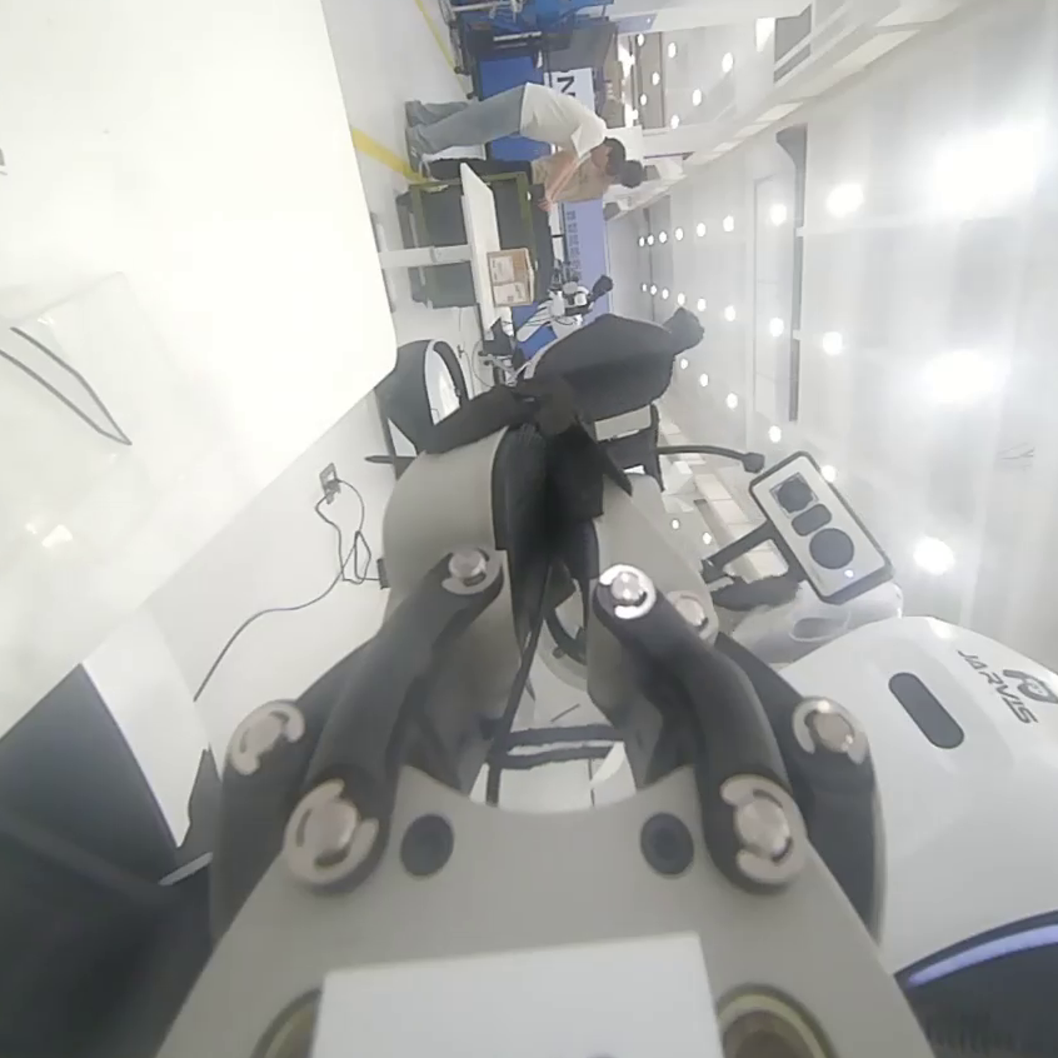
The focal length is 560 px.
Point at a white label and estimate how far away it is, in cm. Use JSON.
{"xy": [600, 1027], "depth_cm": 4.8}
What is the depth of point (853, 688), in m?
0.465
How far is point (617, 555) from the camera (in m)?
0.106
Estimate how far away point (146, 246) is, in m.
0.321
